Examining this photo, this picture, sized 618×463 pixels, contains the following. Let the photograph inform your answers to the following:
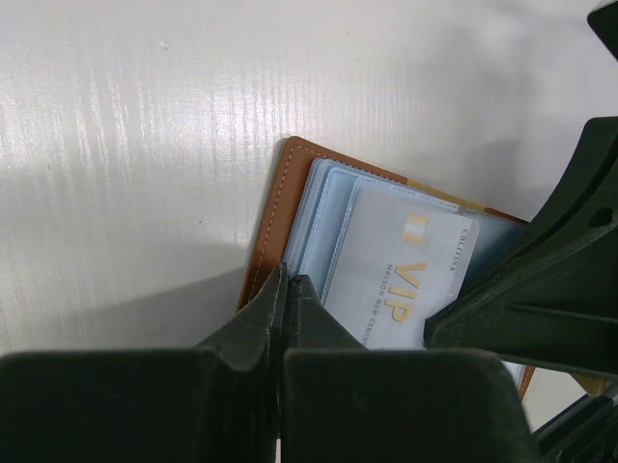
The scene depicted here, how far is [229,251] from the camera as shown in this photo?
0.144 meters

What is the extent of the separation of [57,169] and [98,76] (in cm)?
3.1

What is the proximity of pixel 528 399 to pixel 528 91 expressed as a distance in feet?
0.737

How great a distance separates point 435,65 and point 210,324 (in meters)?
0.163

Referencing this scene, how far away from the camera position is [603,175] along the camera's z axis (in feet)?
0.492

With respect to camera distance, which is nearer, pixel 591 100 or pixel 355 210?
pixel 355 210

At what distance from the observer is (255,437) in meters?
0.061

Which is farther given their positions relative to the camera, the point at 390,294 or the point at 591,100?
the point at 591,100

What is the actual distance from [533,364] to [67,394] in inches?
6.68

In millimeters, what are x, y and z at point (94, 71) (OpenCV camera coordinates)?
(-66, -50, 114)

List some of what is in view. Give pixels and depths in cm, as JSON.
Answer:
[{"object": "pale VIP card", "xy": [401, 280], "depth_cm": 15.7}]

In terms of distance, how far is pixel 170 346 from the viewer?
5.39 inches

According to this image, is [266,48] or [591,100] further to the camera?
[591,100]

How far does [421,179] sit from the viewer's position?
19.3 cm

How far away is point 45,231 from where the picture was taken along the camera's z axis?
113 mm

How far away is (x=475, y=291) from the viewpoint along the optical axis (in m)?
0.157

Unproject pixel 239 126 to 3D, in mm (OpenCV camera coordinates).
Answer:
(-27, -41, 140)

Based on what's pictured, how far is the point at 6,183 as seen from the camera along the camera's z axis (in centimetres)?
10.7
